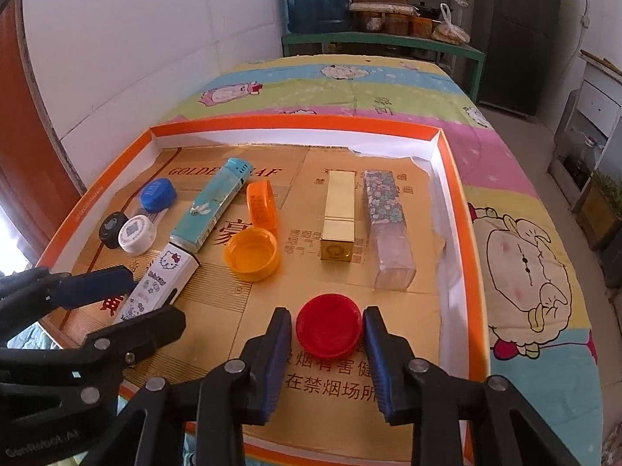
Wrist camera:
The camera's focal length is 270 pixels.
Question: To pass between the red cap at pixel x=327, y=323 and the teal lighter without going around either, which side of the red cap at pixel x=327, y=323 should the fingers skim past, right or left?
a) right b) left
Answer: b

Question: To swap the teal lighter and the red cap at pixel x=327, y=323, which way should someone at the camera slide the red cap at pixel x=327, y=323, right or left?
a) right b) left
Answer: b

Question: Measuring distance in pixels from the image's bottom edge, which of the teal lighter or the red cap at pixel x=327, y=323 is farther?
a) the red cap b) the teal lighter
Answer: b

